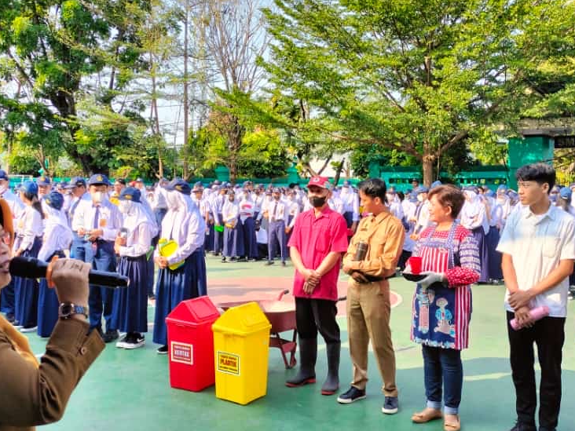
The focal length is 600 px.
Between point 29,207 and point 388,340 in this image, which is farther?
point 29,207

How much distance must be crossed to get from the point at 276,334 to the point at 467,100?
14.0 metres

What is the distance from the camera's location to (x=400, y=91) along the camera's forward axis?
67.8 ft

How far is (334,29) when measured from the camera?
20534 mm

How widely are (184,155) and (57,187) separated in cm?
976

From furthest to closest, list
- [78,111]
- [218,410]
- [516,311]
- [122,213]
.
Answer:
[78,111]
[122,213]
[218,410]
[516,311]

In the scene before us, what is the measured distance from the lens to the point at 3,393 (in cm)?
157

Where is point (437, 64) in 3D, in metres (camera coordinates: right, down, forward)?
(5.15, -5.17, 20.25)

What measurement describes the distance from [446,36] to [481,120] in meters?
3.11

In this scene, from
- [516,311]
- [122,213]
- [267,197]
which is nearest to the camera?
[516,311]

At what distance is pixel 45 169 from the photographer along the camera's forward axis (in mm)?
29339

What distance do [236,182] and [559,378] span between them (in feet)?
69.0

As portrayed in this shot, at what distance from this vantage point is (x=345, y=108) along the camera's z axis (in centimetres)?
1959

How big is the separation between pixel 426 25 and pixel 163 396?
56.2ft

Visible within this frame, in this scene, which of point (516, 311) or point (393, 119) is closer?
point (516, 311)

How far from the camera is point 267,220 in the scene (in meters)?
14.6

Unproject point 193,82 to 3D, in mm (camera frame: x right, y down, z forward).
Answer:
(-3543, -5050, 22460)

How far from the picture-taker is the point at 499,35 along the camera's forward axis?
18010 millimetres

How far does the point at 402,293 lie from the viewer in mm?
10329

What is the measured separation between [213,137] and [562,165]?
14.5m

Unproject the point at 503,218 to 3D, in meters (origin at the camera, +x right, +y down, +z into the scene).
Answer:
(4.47, 0.06, 12.35)

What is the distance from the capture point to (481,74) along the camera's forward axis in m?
18.6

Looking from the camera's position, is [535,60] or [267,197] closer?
[267,197]
